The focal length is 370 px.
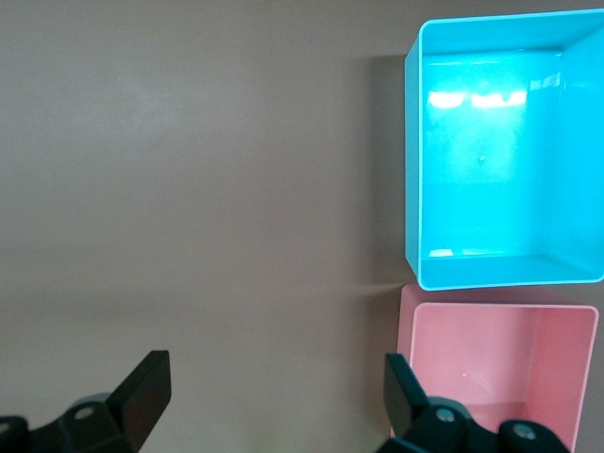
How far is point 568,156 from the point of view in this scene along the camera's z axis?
1.706ft

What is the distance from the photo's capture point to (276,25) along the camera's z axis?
0.513 metres

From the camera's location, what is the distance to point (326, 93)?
53.0 centimetres

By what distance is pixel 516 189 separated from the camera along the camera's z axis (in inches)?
22.06

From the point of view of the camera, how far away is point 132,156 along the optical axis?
0.549 m

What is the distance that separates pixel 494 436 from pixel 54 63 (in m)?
0.664

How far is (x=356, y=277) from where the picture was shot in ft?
1.922

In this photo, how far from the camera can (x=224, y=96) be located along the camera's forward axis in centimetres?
53.1

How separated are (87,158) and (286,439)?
1.885ft

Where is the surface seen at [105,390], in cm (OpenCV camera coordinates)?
(-34.5, 28.1, 62.7)

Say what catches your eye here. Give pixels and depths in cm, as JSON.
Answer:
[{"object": "blue bin", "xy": [412, 170], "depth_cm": 49.6}]

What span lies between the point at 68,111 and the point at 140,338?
37.2cm

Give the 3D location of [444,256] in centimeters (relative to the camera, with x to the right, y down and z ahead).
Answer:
(22.2, 4.5, 57.9)

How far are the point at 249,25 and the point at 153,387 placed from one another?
1.685 ft

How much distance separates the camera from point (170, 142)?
1.787 ft
